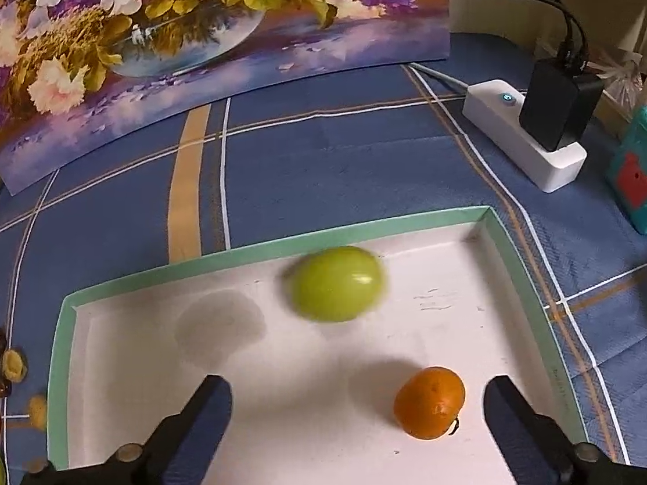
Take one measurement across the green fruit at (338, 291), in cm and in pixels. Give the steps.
Physical span ≈ 4.1 cm
Endpoints: (324, 248), (348, 321)
Span in pixels = √((348 - 324)² + (321 - 248)²) = 77 px
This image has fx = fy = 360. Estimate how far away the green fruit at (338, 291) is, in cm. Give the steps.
Distance = focal length × physical span / span in pixels = 360 × 4.1 / 77 = 19.2 cm
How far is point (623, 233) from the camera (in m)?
0.221
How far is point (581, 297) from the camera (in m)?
0.200
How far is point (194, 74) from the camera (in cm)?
29.2
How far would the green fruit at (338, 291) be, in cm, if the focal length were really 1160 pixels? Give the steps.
Distance = focal length × physical span / span in pixels = 1160 × 4.1 / 77 = 61.8 cm
